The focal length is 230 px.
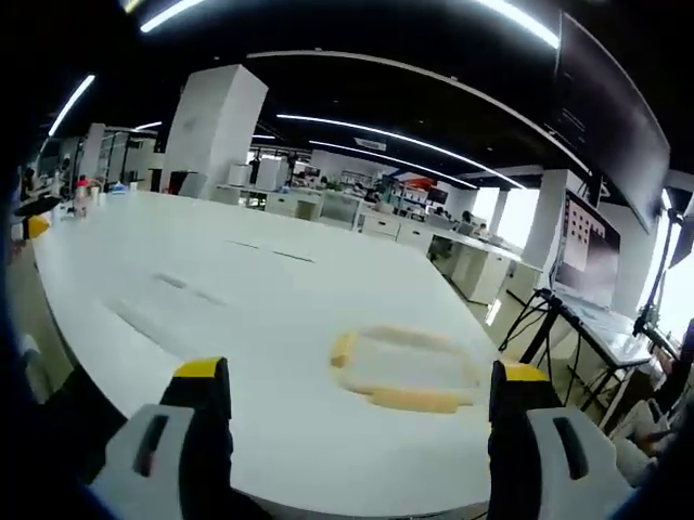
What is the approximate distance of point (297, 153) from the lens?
5177mm

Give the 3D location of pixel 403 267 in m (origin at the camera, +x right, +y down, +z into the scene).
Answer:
(0.157, 0.008, 0.809)

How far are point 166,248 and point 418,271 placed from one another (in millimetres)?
804

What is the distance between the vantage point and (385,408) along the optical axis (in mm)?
227

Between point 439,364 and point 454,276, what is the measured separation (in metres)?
3.343

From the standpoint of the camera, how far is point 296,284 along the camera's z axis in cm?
48.2

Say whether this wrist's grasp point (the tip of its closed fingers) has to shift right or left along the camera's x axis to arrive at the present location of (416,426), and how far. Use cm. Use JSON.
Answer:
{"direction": "right", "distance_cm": 5.3}

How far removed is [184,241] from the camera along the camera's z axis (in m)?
0.528

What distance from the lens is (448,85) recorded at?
219.5 centimetres

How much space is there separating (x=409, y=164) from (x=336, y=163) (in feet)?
5.810

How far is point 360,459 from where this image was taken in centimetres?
15.7

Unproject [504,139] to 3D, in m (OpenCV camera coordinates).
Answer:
(2.614, -2.270, 3.055)

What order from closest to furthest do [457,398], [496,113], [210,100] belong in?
[457,398] → [210,100] → [496,113]

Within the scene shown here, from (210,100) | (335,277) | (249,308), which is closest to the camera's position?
(249,308)

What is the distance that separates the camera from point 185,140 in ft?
7.226

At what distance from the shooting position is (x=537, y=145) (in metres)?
2.651

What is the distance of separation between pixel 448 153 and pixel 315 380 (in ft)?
18.447

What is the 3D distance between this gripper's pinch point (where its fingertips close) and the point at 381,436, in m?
0.138

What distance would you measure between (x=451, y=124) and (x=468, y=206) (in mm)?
2453

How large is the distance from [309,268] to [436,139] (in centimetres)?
495.5

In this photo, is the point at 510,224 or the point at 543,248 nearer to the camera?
the point at 543,248

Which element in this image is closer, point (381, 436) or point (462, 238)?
point (381, 436)

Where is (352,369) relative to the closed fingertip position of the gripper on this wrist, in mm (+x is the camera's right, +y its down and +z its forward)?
(-20, 83, 150)

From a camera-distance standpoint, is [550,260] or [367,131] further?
[367,131]

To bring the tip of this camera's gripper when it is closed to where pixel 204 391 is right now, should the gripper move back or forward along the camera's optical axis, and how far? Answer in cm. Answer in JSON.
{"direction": "back", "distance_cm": 6.2}

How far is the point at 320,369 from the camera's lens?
26.7cm

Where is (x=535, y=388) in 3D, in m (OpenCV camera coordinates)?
(0.073, 0.052, 0.064)
